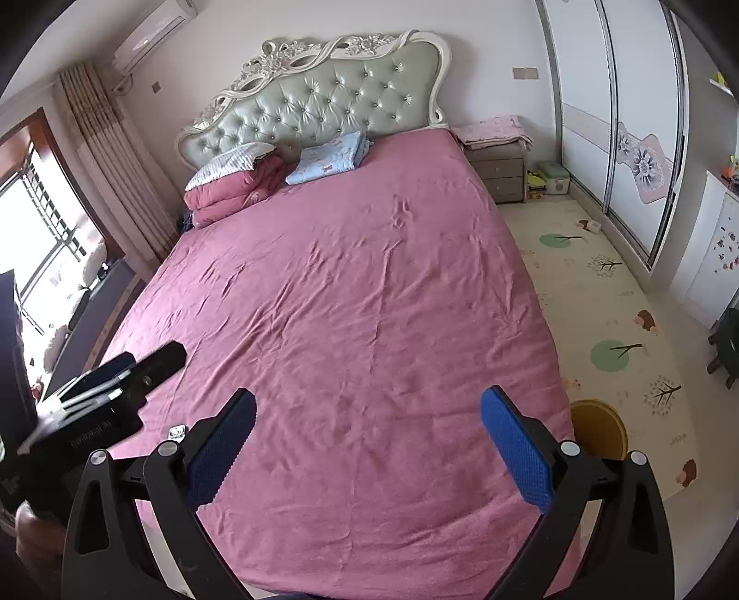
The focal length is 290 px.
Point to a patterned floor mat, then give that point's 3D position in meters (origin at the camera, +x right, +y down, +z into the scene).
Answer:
(601, 296), at (1.111, -0.067, 1.015)

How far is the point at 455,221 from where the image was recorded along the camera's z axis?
81.6 centimetres

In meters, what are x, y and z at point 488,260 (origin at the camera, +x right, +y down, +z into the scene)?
(0.309, -0.127, 0.673)

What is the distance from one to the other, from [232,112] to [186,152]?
1.830 feet

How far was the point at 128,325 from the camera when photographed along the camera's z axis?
115.3 cm

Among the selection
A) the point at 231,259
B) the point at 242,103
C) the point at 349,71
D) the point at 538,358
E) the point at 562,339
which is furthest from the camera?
the point at 242,103

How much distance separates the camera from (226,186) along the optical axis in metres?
1.416

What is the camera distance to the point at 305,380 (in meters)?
0.603

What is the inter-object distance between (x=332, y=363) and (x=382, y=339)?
0.398 feet

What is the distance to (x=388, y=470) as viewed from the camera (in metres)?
0.423

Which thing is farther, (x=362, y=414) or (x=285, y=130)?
(x=285, y=130)

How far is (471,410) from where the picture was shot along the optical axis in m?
0.454

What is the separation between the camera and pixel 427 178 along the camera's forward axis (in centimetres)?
107.0

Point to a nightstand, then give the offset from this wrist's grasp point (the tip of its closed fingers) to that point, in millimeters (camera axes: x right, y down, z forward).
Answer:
(501, 166), offset (825, -924, 1323)

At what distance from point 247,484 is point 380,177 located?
126.0 centimetres

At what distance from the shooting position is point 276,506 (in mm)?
422

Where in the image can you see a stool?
(728, 342)

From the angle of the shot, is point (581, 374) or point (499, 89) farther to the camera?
point (499, 89)

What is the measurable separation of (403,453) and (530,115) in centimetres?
218.9

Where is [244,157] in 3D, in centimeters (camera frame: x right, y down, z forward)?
(-71.2, -88.0, 135.2)

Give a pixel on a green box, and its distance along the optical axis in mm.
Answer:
[554,178], 1512 mm
